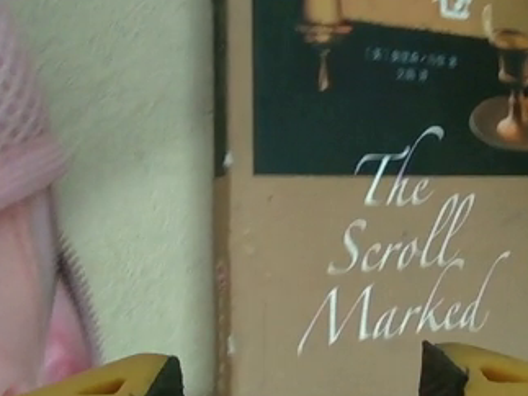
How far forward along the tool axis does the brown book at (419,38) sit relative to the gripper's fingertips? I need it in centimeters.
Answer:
11.1 centimeters
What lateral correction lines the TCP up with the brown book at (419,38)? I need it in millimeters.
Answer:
right: 36 millimeters
